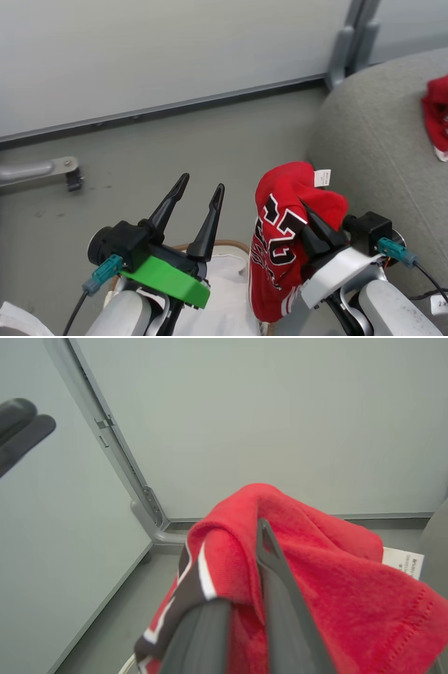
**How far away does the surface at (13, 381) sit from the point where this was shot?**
Roughly 19.4 in.

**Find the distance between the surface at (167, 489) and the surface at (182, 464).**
Estimated: 5.3 in.

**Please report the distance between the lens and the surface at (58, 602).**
22.3 in from the camera.

